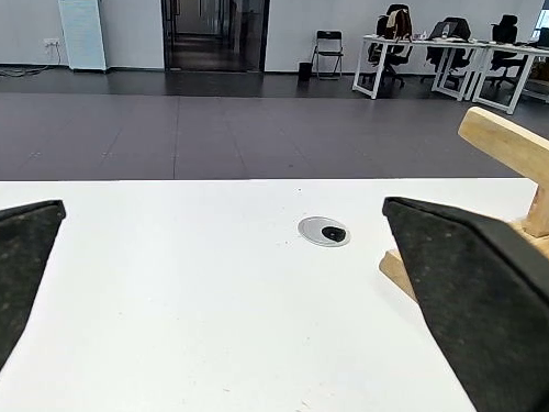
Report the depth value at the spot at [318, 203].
48.9 cm.
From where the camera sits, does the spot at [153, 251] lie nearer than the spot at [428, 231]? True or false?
False.
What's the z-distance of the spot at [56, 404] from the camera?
20.7 cm.
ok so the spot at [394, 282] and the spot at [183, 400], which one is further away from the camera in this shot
The spot at [394, 282].
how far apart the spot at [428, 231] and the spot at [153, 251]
33.0 cm.
